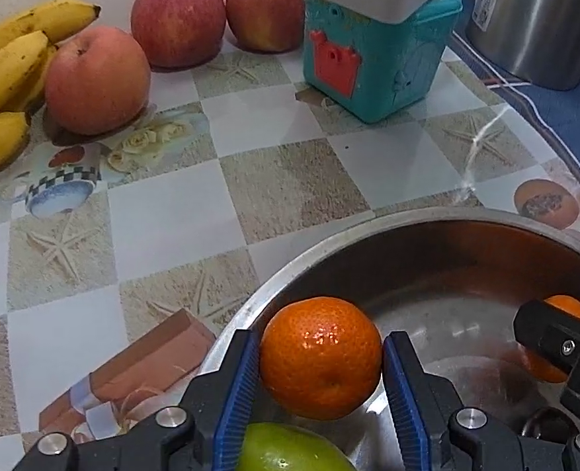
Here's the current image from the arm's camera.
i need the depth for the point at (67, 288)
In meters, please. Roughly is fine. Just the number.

0.18

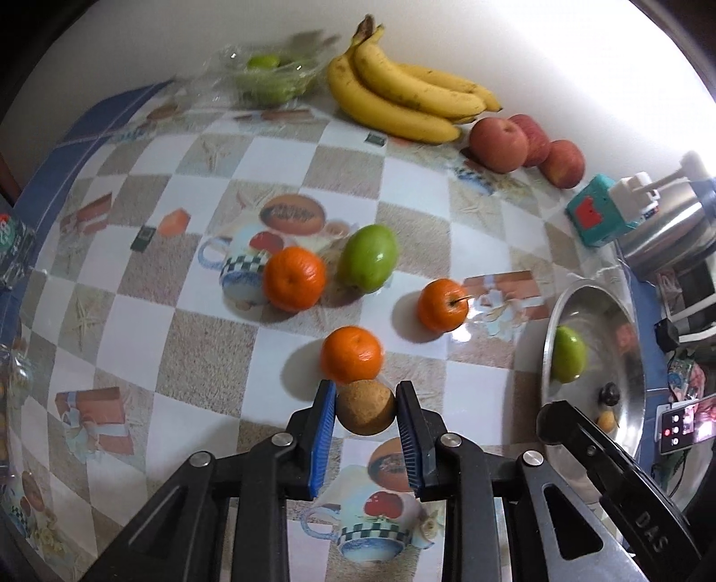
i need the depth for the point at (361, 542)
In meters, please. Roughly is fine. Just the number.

0.14

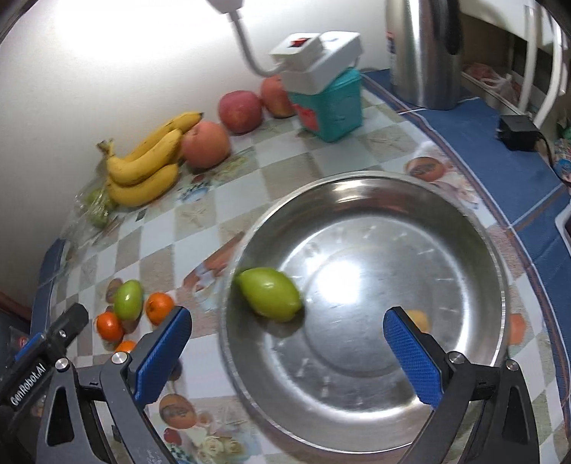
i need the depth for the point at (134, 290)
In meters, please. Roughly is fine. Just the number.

0.23

